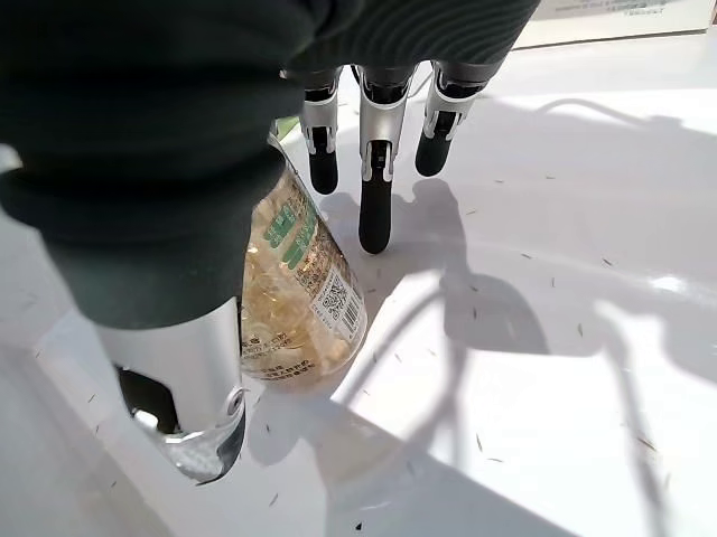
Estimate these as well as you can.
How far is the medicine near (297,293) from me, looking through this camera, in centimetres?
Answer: 10.4 cm
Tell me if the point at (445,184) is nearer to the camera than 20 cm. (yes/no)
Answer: Yes
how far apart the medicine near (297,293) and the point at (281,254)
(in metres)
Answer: 0.015 m
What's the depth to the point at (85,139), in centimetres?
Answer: 4.1 cm
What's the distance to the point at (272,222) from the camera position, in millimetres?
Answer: 90 mm
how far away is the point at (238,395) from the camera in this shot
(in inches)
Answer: 2.9 in
